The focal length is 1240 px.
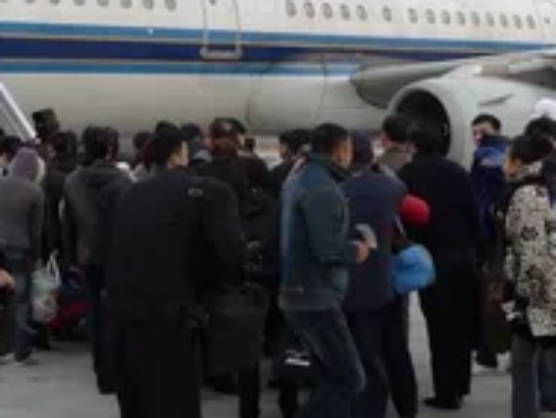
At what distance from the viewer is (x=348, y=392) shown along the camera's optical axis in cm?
553

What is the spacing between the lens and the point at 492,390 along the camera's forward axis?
758 centimetres

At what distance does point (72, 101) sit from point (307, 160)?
34.5 feet

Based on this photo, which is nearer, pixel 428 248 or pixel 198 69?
pixel 428 248

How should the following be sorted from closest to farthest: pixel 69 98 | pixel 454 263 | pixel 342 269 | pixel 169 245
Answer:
pixel 169 245
pixel 342 269
pixel 454 263
pixel 69 98

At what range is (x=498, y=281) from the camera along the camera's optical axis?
21.8ft

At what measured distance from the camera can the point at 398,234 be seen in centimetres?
647

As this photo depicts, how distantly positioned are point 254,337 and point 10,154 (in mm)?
4486

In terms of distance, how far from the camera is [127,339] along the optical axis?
4.55 meters

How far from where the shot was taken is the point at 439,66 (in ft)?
61.7

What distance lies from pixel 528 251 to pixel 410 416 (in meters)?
1.22

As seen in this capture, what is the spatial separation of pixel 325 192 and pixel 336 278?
40 cm

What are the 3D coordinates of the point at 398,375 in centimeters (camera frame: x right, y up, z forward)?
(63, -87, 668)

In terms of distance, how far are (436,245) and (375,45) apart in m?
12.7

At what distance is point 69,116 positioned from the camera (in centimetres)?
1578

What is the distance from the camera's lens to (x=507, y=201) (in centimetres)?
645

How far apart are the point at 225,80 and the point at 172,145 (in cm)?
1236

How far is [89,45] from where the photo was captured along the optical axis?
15.6m

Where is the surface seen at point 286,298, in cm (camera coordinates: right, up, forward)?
(4, -39, 554)

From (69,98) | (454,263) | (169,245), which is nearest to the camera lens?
(169,245)

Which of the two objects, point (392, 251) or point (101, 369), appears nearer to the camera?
point (101, 369)

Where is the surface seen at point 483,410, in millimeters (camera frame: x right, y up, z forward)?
(1121, -1098, 7034)
